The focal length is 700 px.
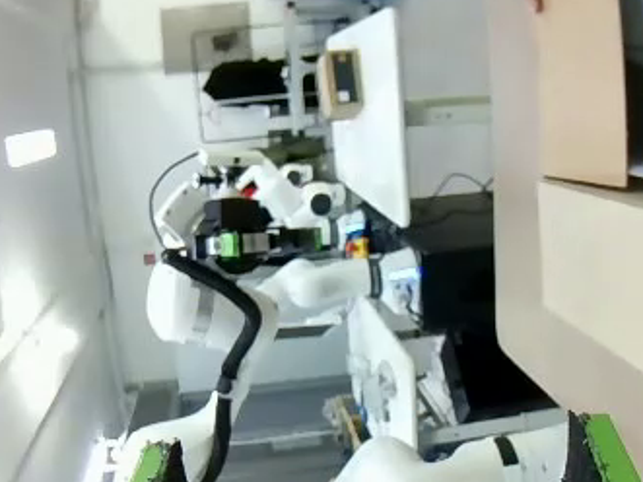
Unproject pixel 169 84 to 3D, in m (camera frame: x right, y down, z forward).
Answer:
(-1.335, -1.382, 6.066)

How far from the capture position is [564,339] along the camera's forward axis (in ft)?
2.768

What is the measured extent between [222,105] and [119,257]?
1.603 meters

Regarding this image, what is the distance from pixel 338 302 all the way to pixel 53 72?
13.061ft

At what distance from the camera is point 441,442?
2208 mm

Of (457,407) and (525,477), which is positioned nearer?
(525,477)

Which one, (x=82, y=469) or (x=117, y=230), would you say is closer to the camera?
(x=82, y=469)

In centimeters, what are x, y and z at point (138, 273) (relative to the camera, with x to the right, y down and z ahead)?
(-161.7, 27.3, 614.0)

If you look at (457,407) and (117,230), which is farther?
(117,230)

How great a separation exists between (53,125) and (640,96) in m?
5.026

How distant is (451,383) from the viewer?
265.8 centimetres

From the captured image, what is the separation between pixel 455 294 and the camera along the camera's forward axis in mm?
2038

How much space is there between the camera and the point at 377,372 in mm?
2392

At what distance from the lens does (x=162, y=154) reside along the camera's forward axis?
6.098m

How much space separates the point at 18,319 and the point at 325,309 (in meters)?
2.426

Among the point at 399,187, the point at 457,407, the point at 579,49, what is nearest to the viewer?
the point at 579,49

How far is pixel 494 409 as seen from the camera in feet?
8.473

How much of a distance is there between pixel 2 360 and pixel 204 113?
3219 mm

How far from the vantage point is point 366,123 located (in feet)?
7.141

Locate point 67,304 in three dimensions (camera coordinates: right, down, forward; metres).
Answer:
(-1.801, 0.430, 4.788)

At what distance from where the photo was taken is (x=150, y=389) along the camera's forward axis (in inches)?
241.54

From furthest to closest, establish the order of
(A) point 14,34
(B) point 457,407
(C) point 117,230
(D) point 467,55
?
(C) point 117,230 > (A) point 14,34 > (D) point 467,55 > (B) point 457,407

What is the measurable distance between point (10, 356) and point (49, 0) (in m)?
2.966
